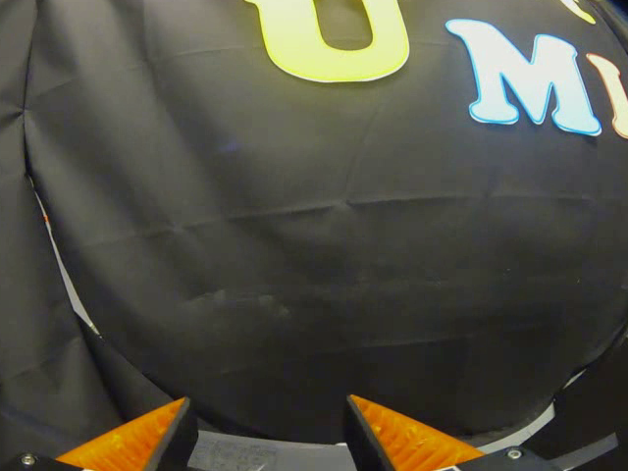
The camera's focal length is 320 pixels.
Please tell me the depth of the spot at (101, 204) as seen from the camera.
512 mm
Let me check the distance from the spot at (364, 138) to the spot at (101, 204).
518 mm
Could you check if the spot at (283, 130) is closer to the camera than 400 mm? Return a boolean.
False
Report the depth value at the spot at (338, 448).
272 mm
What distance is the spot at (242, 390) from the camera at?
707 mm
From where the camera stands, is the spot at (475, 124) or the spot at (454, 272) closer?
The spot at (475, 124)
Camera distance of the spot at (364, 138)?
588 mm
Work out how far the spot at (338, 448) is from the spot at (454, 272).
510 mm
